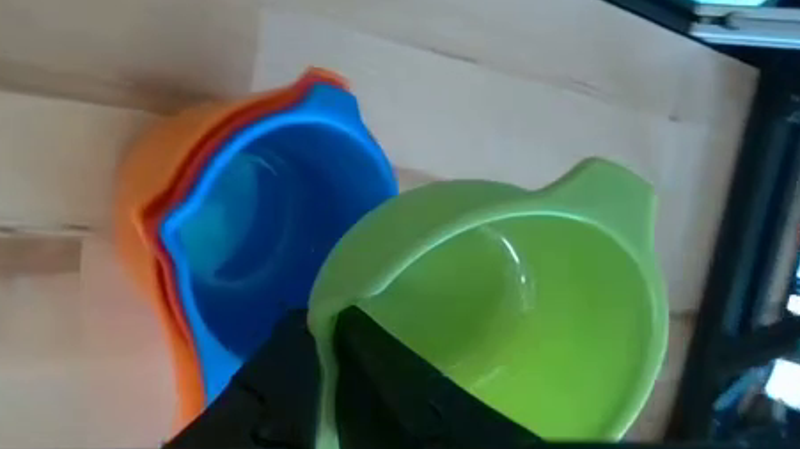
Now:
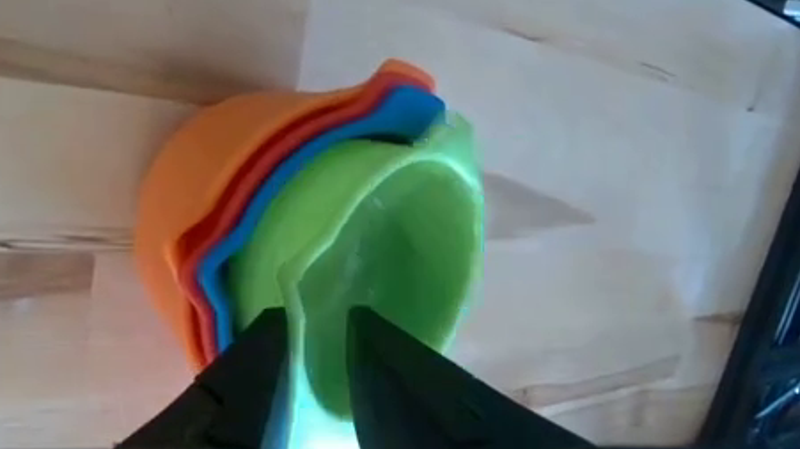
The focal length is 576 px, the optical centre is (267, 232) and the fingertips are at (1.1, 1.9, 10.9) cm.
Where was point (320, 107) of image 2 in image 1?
[254, 102]
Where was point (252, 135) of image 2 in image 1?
[200, 128]
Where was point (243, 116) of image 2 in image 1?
[197, 117]
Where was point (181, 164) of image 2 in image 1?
[147, 159]
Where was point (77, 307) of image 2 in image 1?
[67, 285]
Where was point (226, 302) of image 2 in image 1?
[184, 255]
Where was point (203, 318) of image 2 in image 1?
[166, 271]
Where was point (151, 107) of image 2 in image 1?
[124, 116]
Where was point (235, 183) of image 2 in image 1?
[186, 162]
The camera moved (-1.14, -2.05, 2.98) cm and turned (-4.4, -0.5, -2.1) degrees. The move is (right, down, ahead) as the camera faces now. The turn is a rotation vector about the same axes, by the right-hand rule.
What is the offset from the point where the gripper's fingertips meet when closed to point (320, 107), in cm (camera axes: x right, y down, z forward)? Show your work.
Same point in image 1: (254, 102)
Lens distortion: small
Corrected for the turn = (254, 102) rotated by (4.4, 0.5, 2.1) degrees = (265, 54)
Shift in x = 265 - 320 = -55 px
Pixels from centre = 265 - 267 = -2 px
Depth = (focal length * move right - pixels from centre * move ahead) / shift = (576 * (-1.14) - (-2) * 2.98) / (-55) = (-656.64 - (-5.96)) / (-55) = -650.68 / (-55) = 11.8 cm
Right of the camera = (x - centre x) * depth / focal length = (320 - 267) * 11.8 / 576 = 1.1 cm
Down from the camera = (y - centre y) * depth / focal length = (107 - 232) * 11.8 / 576 = -2.6 cm
Offset = (right, down, depth) - fingertips = (1.1, -2.6, 11.8) - (1.1, 1.9, 10.9) = (0.0, -4.5, 0.9) cm
Between the fingers? no
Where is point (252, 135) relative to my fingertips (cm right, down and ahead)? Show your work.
Same point in image 1: (200, 128)
Lens distortion: small
Corrected for the turn = (200, 128) rotated by (4.4, 0.5, 2.1) degrees = (209, 79)
Shift in y = 79 - 135 = -56 px
Pixels from centre = 79 - 232 = -153 px
Depth = (focal length * move down - pixels from centre * move ahead) / shift = (576 * (-2.05) - (-153) * 2.98) / (-56) = (-1180.8 - (-455.94)) / (-56) = -724.86 / (-56) = 12.9 cm
Right of the camera = (x - centre x) * depth / focal length = (252 - 267) * 12.9 / 576 = -0.3 cm
Down from the camera = (y - centre y) * depth / focal length = (135 - 232) * 12.9 / 576 = -2.2 cm
Offset = (right, down, depth) - fingertips = (-0.3, -2.2, 12.9) - (1.1, 1.9, 10.9) = (-1.4, -4.1, 2.0) cm
Between the fingers? no
